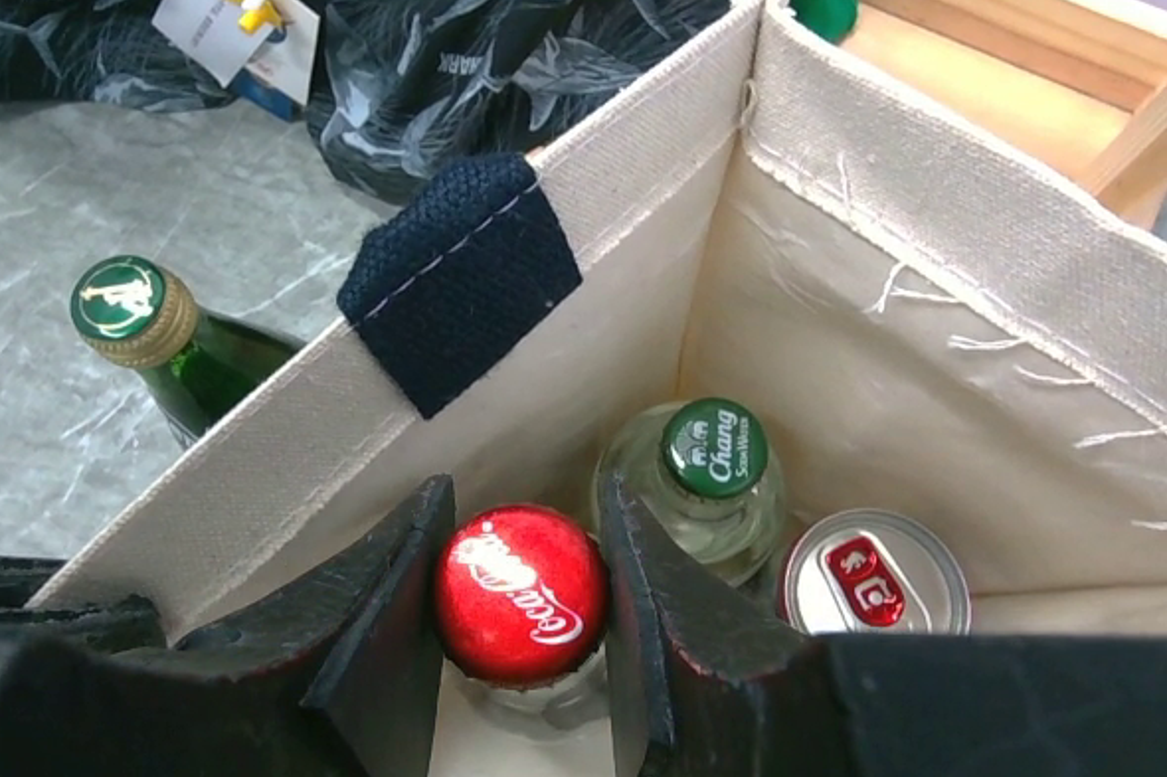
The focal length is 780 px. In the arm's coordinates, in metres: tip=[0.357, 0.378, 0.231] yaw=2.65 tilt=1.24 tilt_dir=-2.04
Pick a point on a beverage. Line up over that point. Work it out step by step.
Beverage: pixel (699, 463)
Where the gripper would land: (577, 611)
Offset right in the image ≈ 0.038 m
Offset up in the image ≈ 0.019 m
Image right, in the arm's axes = (cos(yaw), sin(yaw)) = (cos(2.65), sin(2.65)) = (-0.882, 0.472)
Image up, in the arm's axes = (-sin(yaw), cos(yaw)) = (-0.472, -0.882)
Move = offset right × image right + offset up × image up = 0.038 × (-0.882, 0.472) + 0.019 × (-0.472, -0.882) = (-0.042, 0.001) m
New position = tip + move = (0.357, 0.378) + (-0.042, 0.001) = (0.315, 0.379) m
Length of the move = √((-0.042)² + 0.001²) = 0.042 m
Lined up before the move (within 0.02 m)? 0.042 ≥ 0.02, so no
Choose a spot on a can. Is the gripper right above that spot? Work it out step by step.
Can: pixel (865, 572)
Where the gripper would land: (577, 611)
Offset right in the image ≈ 0.089 m
Offset up in the image ≈ -0.002 m
Image right, in the arm's axes = (cos(yaw), sin(yaw)) = (cos(2.65), sin(2.65)) = (-0.882, 0.472)
Image up, in the arm's axes = (-sin(yaw), cos(yaw)) = (-0.472, -0.882)
Move = offset right × image right + offset up × image up = 0.089 × (-0.882, 0.472) + (-0.002) × (-0.472, -0.882) = (-0.078, 0.044) m
New position = tip + move = (0.357, 0.378) + (-0.078, 0.044) = (0.279, 0.422) m
Length of the move = √((-0.078)² + 0.044²) = 0.090 m
Lined up (within 0.02 m)? 0.090 ≥ 0.02, so no
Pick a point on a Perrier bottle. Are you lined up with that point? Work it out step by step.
Perrier bottle: pixel (196, 356)
Where the gripper would land: (577, 611)
Offset right in the image ≈ -0.101 m
Offset up in the image ≈ 0.054 m
Image right, in the arm's axes = (cos(yaw), sin(yaw)) = (cos(2.65), sin(2.65)) = (-0.882, 0.472)
Image up, in the arm's axes = (-sin(yaw), cos(yaw)) = (-0.472, -0.882)
Move = offset right × image right + offset up × image up = -0.101 × (-0.882, 0.472) + 0.054 × (-0.472, -0.882) = (0.064, -0.095) m
New position = tip + move = (0.357, 0.378) + (0.064, -0.095) = (0.421, 0.283) m
Length of the move = √(0.064² + (-0.095)²) = 0.115 m
Lined up (within 0.02 m)? 0.115 ≥ 0.02, so no
